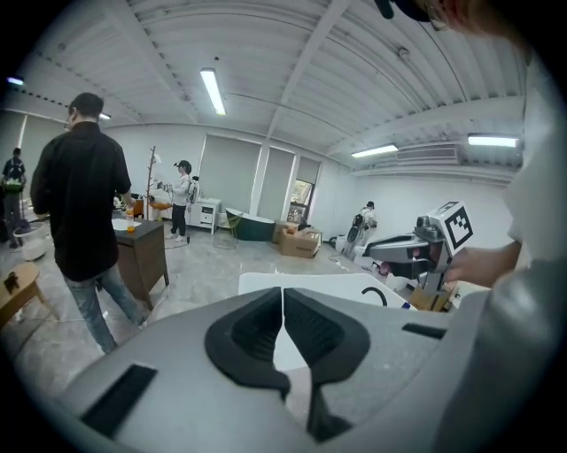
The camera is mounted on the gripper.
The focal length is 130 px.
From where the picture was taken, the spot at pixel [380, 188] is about 346.5 cm away.
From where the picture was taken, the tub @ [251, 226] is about 324.5 cm away.
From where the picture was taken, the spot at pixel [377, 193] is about 355.2 cm away.
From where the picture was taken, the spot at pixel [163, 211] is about 299.4 cm away.
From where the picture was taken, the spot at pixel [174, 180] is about 296.4 cm away.
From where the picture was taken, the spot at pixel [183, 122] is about 248.9 cm away.
